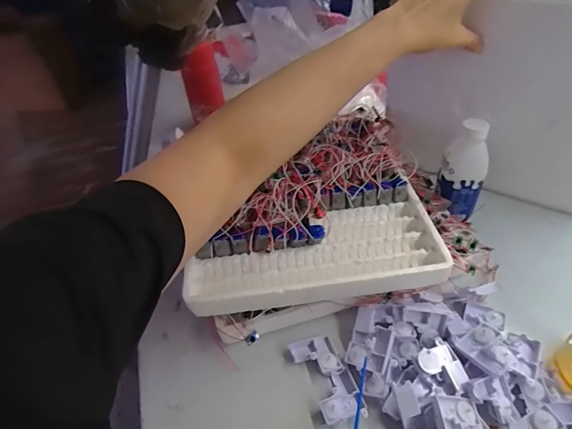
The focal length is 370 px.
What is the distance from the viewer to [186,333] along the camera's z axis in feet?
1.433

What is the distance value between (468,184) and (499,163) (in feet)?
0.365

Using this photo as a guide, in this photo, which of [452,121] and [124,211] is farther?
[452,121]

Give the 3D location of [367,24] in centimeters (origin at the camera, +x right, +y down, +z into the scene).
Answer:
(8.2, -19.1, 37.1)

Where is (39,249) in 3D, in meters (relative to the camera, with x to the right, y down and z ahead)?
(-0.146, 0.021, 0.218)

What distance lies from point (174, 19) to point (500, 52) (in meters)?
0.384

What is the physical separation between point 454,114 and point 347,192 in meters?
0.215

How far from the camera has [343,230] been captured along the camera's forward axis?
0.439 metres

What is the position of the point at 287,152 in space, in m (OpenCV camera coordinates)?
(0.001, -0.059, 0.353)

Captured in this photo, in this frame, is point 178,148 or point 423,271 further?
point 423,271

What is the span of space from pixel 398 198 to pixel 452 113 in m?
0.170

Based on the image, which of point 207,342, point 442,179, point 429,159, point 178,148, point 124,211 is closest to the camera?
point 124,211

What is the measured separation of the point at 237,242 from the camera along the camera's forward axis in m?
0.410

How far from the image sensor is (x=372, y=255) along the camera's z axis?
0.412 metres

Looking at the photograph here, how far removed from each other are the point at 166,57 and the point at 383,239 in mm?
294

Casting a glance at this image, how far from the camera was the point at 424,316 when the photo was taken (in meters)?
0.395

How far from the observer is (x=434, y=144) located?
1.835 feet

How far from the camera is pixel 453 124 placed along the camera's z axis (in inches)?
20.99

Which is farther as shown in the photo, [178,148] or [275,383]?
[275,383]

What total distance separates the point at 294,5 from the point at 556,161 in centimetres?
66.4

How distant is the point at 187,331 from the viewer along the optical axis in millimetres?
439

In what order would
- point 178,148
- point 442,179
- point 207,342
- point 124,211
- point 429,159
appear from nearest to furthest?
point 124,211
point 178,148
point 207,342
point 442,179
point 429,159

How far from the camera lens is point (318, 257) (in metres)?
0.413
